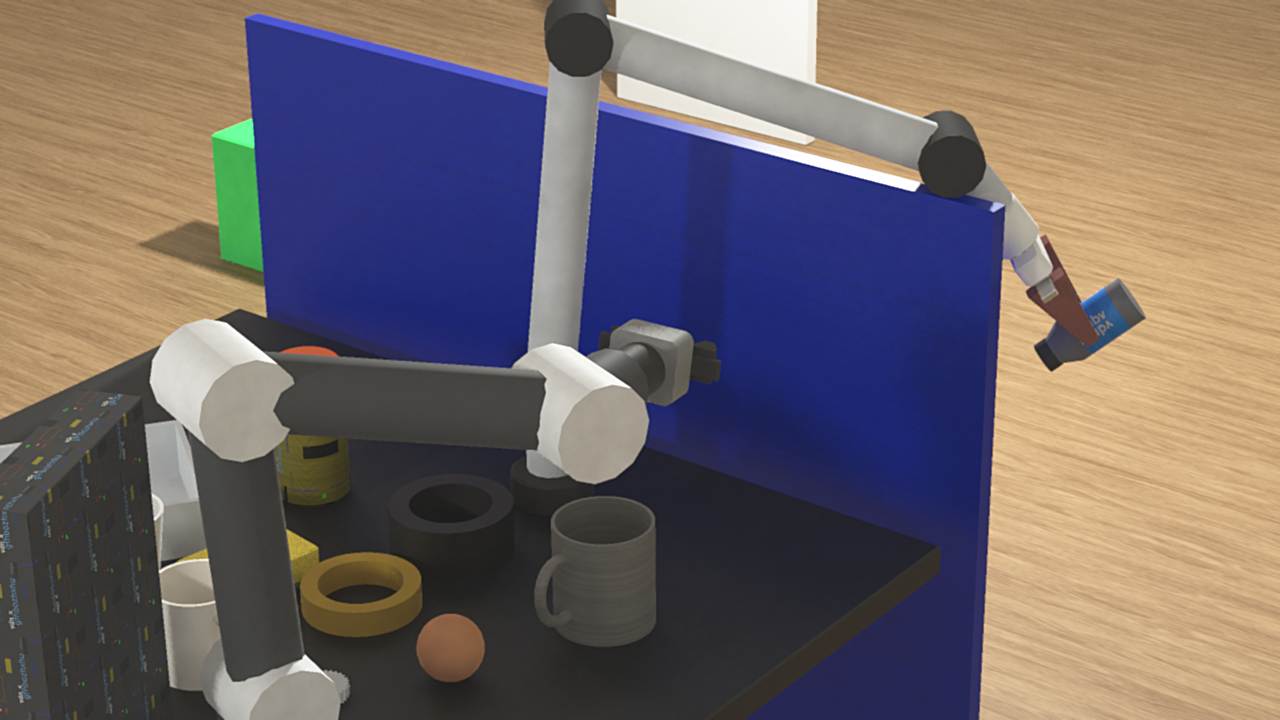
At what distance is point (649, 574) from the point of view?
2355 mm

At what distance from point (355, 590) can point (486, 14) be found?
13.186 ft

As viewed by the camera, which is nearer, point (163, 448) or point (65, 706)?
point (65, 706)

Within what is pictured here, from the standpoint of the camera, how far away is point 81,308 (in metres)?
4.86

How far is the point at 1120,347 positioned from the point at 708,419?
6.926 feet

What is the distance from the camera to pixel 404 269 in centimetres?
289.8

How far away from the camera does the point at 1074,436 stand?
437.7 centimetres

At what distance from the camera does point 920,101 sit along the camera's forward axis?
18.981 ft

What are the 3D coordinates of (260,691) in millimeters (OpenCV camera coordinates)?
(-285, 249, 2067)

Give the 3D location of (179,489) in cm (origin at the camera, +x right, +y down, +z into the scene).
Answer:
(-43.8, 12.3, 261.9)

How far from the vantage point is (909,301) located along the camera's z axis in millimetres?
2499

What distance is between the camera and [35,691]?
2022 millimetres

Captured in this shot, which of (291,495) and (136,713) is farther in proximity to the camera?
(291,495)

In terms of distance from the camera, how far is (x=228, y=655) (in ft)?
6.84

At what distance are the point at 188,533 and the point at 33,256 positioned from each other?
269.8cm

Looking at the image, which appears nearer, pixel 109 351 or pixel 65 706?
pixel 65 706

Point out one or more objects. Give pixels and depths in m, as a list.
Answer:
- mug (600, 572): 2.327 m
- bottle (1104, 319): 2.521 m

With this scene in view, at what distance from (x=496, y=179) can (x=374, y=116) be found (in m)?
0.17
